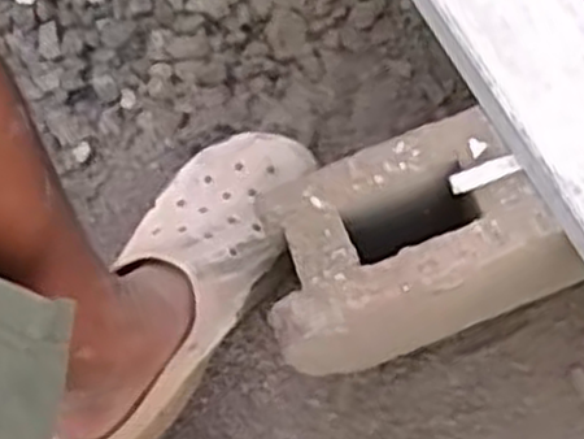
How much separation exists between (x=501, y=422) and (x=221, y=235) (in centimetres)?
24.7

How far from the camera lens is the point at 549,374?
0.736 meters

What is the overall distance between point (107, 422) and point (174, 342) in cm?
7.4

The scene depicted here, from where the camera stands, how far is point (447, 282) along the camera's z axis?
1.950ft

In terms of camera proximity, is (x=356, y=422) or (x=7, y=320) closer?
(x=7, y=320)

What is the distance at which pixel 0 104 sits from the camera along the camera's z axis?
0.510 metres

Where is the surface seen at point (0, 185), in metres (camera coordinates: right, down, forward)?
(-0.147, -0.018, 0.518)

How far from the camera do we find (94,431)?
28.63 inches

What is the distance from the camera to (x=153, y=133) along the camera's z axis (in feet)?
2.833

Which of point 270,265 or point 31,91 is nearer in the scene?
point 270,265

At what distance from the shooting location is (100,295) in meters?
0.673

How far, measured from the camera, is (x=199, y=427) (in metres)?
0.775

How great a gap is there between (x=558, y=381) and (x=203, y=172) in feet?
1.025

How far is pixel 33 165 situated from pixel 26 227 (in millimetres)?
34

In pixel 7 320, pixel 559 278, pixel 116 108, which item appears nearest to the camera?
pixel 7 320

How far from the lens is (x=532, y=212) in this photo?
585mm

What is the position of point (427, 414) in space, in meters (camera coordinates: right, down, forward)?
(0.100, 0.144, 0.742)

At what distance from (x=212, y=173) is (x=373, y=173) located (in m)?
0.209

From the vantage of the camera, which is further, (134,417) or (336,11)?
(336,11)

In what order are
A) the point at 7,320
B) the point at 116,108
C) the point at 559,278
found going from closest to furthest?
1. the point at 7,320
2. the point at 559,278
3. the point at 116,108

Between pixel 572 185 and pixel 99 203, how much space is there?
44.3 cm

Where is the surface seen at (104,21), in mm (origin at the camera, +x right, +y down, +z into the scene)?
(-164, -174, 890)

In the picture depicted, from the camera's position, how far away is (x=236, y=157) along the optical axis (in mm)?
779
